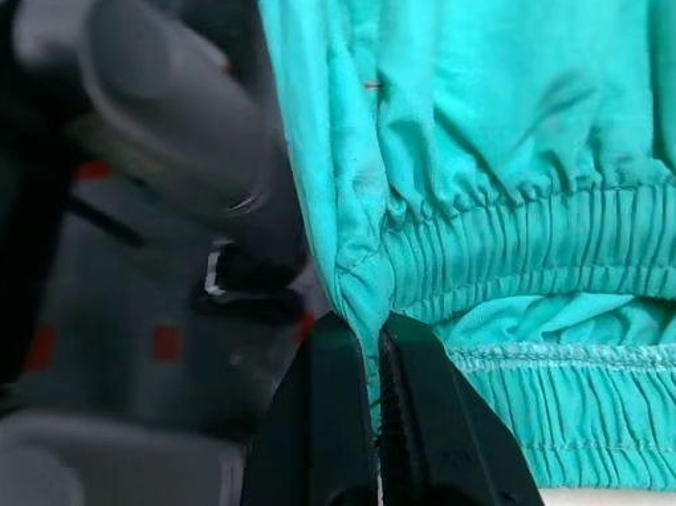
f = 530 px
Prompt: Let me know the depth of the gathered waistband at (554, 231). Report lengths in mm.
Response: 108 millimetres.

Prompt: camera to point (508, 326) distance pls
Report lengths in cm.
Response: 11.1 centimetres.

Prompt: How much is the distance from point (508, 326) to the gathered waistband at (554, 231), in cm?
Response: 2.1 centimetres.

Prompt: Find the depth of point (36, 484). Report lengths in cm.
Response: 21.0 centimetres.

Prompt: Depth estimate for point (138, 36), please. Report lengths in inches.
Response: 11.4 inches.

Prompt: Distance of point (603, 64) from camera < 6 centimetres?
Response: No.

